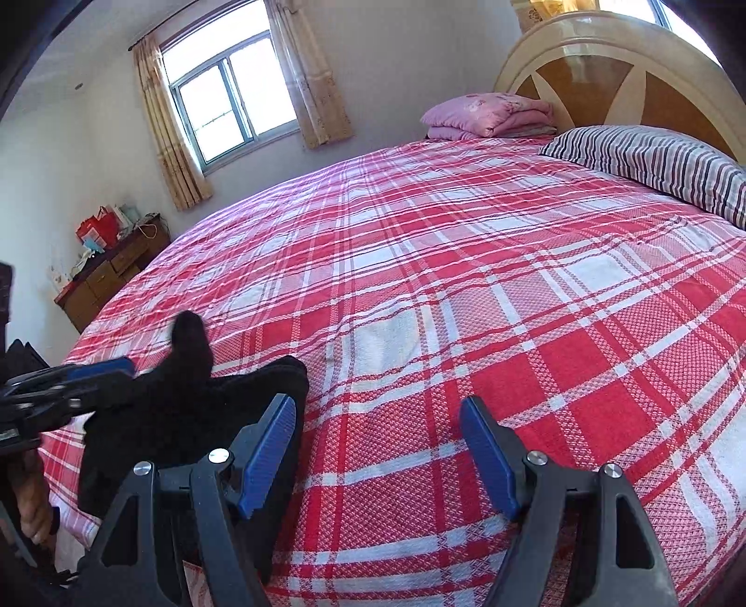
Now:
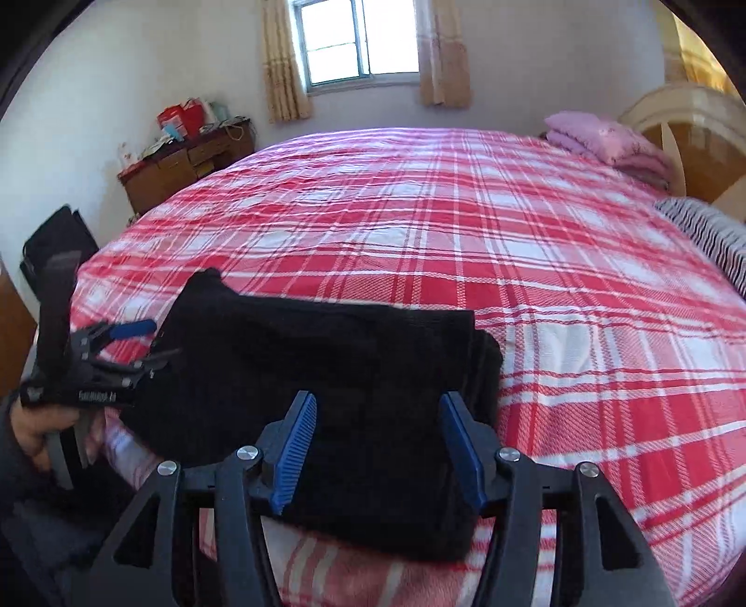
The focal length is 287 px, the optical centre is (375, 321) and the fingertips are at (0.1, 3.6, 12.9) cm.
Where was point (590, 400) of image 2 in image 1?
[414, 392]
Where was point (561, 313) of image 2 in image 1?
[385, 308]
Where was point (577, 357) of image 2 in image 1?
[402, 348]
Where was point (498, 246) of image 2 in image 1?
[345, 265]
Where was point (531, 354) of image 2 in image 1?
[347, 363]
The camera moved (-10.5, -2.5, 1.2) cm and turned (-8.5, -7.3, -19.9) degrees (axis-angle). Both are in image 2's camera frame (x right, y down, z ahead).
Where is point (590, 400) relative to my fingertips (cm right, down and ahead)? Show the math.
In image 1: (414, 392)
Lens distortion: too large to triangulate
Depth by eye ~ 13.7 cm
Right of the camera ~ 13.4 cm
Down from the camera ~ 4.9 cm
Offset = (right, down, depth) - fingertips = (13.4, 4.9, 13.7) - (0.1, 3.6, 12.9) = (13.3, 1.3, 0.8) cm
Between the fingers? no
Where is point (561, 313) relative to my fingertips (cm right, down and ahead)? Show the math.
In image 1: (385, 308)
Lens distortion: too large to triangulate
Depth by eye ~ 19.3 cm
Right of the camera ~ 14.7 cm
Down from the camera ~ -0.7 cm
Offset = (right, down, depth) - fingertips = (14.7, -0.7, 19.3) - (0.1, 3.6, 12.9) = (14.6, -4.3, 6.4) cm
Between the fingers? no
